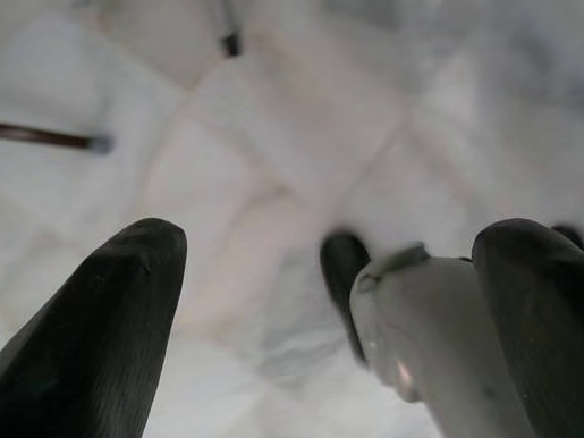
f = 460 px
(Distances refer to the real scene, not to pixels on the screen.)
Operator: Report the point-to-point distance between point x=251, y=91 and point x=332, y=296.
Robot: ~30.6 centimetres
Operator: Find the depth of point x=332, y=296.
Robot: ~62.0 centimetres
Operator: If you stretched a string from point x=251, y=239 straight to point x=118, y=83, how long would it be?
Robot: ~29.8 centimetres
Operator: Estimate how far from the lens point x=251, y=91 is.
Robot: ~63.2 centimetres
